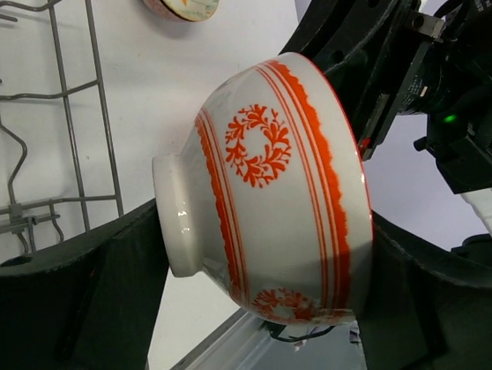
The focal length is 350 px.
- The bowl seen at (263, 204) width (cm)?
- 6.7 cm
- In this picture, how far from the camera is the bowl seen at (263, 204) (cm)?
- 10.3 cm
